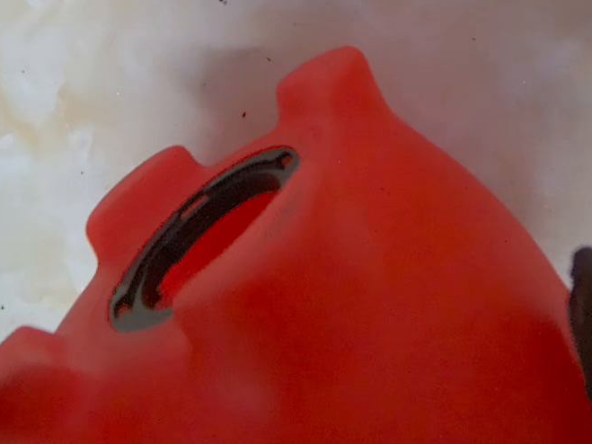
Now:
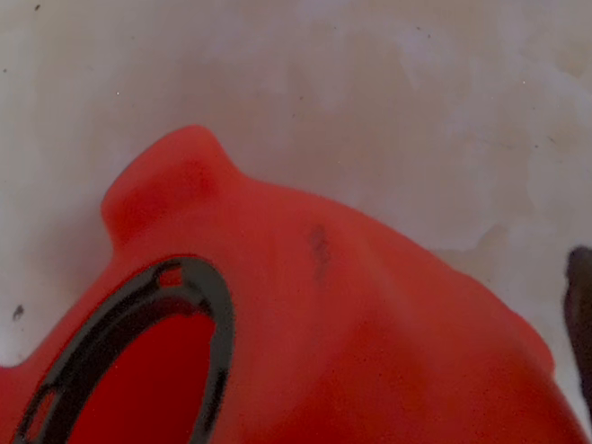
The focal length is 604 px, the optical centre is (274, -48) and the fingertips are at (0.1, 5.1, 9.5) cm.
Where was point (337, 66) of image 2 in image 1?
[554, 146]
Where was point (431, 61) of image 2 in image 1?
out of view
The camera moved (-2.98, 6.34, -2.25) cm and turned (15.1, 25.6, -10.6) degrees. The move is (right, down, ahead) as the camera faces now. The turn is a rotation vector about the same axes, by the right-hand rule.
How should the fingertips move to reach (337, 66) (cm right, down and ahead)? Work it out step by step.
In image 1: (554, 146)
Lens distortion: small
With the camera's turn undone = (554, 146) rotated by (-15.1, -25.6, 10.6) degrees = (226, 344)
Parallax in y = 344 - 66 = 278 px
Pixels from centre = 344 - (-48) = 392 px
Depth = (focal length * move down - pixels from centre * move ahead) / parallax = (604 * 6.34 - 392 * (-2.25)) / 278 = (3829.36 - (-882)) / 278 = 4711.36 / 278 = 16.9 cm
Right of the camera ~ 1.8 cm
Down from the camera ~ 3.0 cm
Offset = (right, down, depth) - fingertips = (1.8, 3.0, 16.9) - (0.1, 5.1, 9.5) = (1.7, -2.1, 7.4) cm
Would closing now pinch that exact spot? no
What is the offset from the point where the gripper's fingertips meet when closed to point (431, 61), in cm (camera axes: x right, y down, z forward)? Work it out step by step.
In image 1: out of view, so can't triangulate
Depth ~ 17.9 cm
Right of the camera ~ 4.7 cm
Down from the camera ~ 3.0 cm
Offset = (right, down, depth) - fingertips = (4.7, 3.0, 17.9) - (0.1, 5.1, 9.5) = (4.6, -2.1, 8.4) cm
Would closing now pinch that exact spot? no
